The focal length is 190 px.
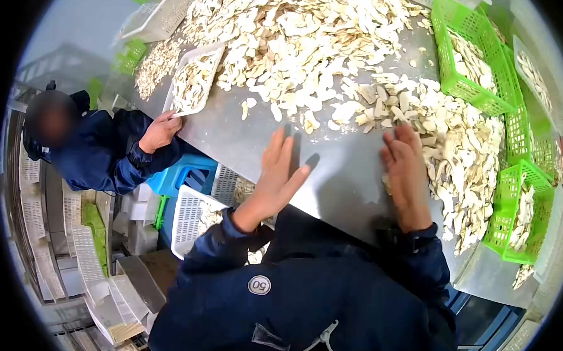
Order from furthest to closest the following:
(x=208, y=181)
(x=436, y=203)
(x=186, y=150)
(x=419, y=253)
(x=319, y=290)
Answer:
1. (x=208, y=181)
2. (x=186, y=150)
3. (x=436, y=203)
4. (x=419, y=253)
5. (x=319, y=290)

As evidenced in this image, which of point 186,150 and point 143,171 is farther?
point 186,150

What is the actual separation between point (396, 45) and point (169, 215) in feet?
6.651

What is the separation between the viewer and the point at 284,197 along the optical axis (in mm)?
308

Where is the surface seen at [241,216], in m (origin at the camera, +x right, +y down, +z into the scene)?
(-0.070, 0.071, 0.321)

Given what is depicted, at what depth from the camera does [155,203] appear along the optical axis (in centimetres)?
148.2

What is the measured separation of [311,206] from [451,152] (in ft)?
1.043

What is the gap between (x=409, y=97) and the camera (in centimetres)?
32.4

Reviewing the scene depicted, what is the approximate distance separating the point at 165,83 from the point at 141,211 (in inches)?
50.25

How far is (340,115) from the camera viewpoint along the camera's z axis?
14.68 inches

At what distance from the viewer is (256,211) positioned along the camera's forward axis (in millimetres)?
313

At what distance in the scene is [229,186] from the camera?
1114 millimetres

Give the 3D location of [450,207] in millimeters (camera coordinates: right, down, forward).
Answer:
(351, 70, 280)

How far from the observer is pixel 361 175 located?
0.350 meters

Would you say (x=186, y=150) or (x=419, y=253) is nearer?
(x=419, y=253)

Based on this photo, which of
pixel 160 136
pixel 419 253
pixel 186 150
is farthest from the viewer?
pixel 186 150

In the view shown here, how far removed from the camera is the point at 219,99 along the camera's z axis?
0.477 m

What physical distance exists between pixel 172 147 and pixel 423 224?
37.41 inches

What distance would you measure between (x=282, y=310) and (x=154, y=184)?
3.208ft

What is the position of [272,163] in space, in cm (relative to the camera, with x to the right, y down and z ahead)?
(-1.6, -2.1, 34.5)

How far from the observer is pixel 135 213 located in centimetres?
130.8

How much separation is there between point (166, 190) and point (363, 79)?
103.0cm
